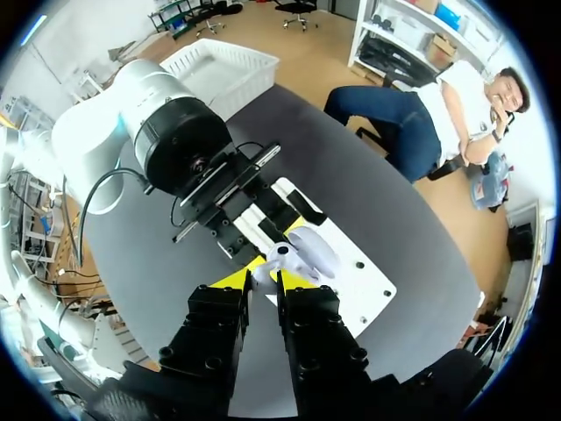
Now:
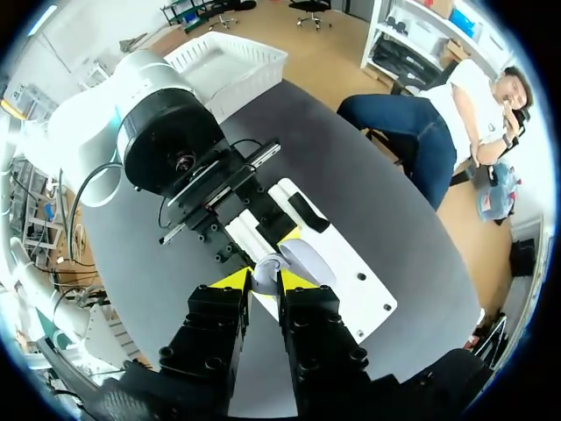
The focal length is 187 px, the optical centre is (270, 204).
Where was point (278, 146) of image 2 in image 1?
[278, 147]
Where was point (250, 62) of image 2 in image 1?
[243, 68]
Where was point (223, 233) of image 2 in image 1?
[234, 227]
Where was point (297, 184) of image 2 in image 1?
[294, 182]
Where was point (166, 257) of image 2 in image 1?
[174, 256]
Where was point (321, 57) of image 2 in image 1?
[309, 58]
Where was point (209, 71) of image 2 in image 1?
[202, 78]
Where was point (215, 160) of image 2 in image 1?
[223, 162]
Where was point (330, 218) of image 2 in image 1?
[326, 212]
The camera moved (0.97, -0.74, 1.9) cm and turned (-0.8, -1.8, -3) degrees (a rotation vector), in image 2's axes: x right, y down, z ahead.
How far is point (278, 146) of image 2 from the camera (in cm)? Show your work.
In image 1: (278, 147)
Lens distortion: small
With the camera's turn undone = (278, 147) rotated by (0.8, 1.8, 3) degrees = (287, 145)
Shift in x = 287 - 278 = 9 px, too small to triangulate
Depth by eye ~ 15.3 cm
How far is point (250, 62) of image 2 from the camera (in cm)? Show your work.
In image 1: (243, 68)
Lens distortion: too large to triangulate
Depth by eye ~ 38.6 cm
